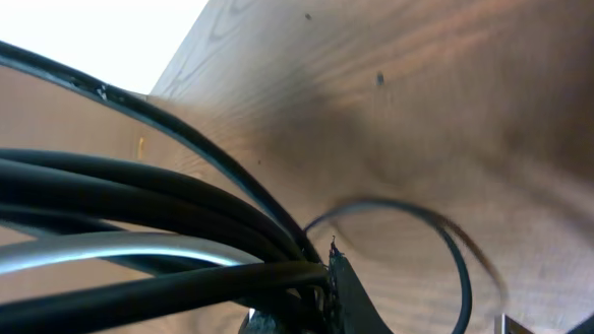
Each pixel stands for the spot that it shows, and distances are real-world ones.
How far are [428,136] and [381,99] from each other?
1.99 inches

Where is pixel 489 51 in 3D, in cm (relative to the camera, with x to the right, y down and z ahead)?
(10.7, -6.4, 18.0)

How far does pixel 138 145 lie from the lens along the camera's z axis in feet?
3.187

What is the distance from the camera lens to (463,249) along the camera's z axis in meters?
0.178

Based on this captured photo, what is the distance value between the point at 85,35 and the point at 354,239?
0.795 metres

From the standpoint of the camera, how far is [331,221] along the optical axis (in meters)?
0.268

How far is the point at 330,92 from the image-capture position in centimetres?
29.0

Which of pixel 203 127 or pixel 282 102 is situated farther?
pixel 203 127

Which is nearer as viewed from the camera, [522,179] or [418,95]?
[522,179]

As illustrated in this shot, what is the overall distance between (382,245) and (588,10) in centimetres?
16.3

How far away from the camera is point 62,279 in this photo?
793mm

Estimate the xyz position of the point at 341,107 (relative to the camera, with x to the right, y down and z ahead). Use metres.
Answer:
(0.037, -0.050, 0.275)

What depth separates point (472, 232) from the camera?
17.5 centimetres

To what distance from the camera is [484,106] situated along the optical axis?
0.178 metres

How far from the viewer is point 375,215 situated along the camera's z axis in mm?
231

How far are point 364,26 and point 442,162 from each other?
0.135 meters

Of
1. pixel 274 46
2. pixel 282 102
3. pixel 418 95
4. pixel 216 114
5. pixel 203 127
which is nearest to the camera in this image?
pixel 418 95

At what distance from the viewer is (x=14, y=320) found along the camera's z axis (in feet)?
0.146

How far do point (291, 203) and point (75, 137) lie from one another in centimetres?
81.5

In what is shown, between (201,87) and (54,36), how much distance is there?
438mm

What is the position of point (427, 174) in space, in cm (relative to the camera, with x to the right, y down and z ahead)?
(8.1, 0.4, 20.2)

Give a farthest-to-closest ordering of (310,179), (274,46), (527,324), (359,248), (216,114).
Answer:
1. (216,114)
2. (274,46)
3. (310,179)
4. (359,248)
5. (527,324)

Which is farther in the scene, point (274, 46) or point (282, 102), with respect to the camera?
point (274, 46)
